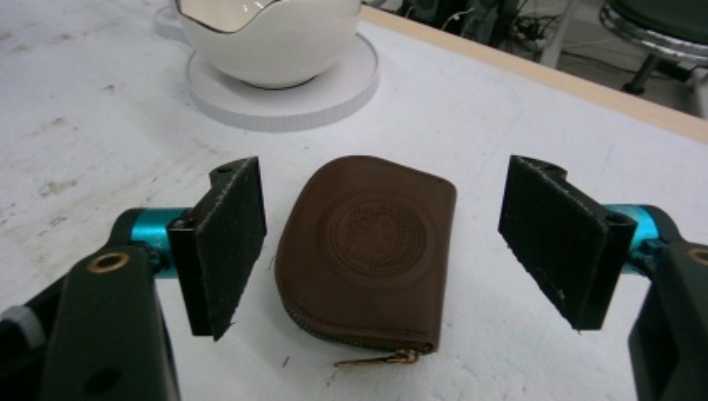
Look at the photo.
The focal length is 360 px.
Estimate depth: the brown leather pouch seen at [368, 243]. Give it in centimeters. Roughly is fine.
Around 18 centimeters.
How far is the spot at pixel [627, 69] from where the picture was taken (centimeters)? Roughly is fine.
Looks like 160 centimeters.
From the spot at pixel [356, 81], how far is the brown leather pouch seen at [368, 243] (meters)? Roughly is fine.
Somewhere around 0.17 meters.
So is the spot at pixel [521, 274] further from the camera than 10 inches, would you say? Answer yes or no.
no
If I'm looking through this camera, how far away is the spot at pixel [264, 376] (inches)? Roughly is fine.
It's roughly 6 inches from the lens.
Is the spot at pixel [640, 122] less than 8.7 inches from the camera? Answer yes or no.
no
